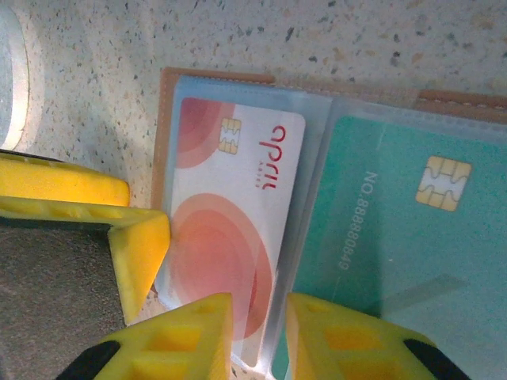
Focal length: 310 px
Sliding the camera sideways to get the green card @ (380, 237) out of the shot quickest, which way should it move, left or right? Left.
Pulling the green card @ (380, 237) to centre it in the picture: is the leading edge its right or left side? Left.
